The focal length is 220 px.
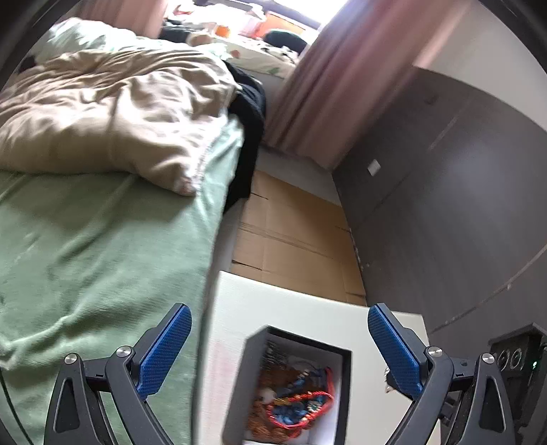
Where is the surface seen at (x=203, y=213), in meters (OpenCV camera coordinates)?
(-0.105, -0.015, 0.318)

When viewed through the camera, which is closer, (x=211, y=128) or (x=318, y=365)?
(x=318, y=365)

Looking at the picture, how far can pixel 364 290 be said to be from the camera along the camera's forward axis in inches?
39.69

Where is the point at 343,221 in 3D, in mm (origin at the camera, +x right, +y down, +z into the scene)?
(445, -10, 1349)

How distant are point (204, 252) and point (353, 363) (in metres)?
0.26

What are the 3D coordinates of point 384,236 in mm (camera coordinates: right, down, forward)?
(564, 65, 1018)

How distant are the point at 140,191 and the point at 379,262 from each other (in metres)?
1.04

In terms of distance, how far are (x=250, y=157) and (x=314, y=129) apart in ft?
2.69

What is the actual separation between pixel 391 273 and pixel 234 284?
880 mm

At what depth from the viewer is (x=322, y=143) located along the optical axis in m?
1.51

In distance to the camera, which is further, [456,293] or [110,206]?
[456,293]

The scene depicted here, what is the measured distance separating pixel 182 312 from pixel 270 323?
0.561ft

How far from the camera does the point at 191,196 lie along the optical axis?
1.058 ft

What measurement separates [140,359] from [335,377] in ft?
0.67

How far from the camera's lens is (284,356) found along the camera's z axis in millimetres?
195

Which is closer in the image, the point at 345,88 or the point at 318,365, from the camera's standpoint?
the point at 318,365

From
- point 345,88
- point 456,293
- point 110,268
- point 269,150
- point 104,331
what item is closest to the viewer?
point 104,331

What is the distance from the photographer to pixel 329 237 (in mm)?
1175

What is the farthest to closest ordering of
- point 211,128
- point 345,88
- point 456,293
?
point 345,88
point 456,293
point 211,128

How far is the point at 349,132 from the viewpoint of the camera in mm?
1416

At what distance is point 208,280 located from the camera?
0.861ft

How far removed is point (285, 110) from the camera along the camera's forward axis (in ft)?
4.33

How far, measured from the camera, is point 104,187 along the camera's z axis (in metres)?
0.24
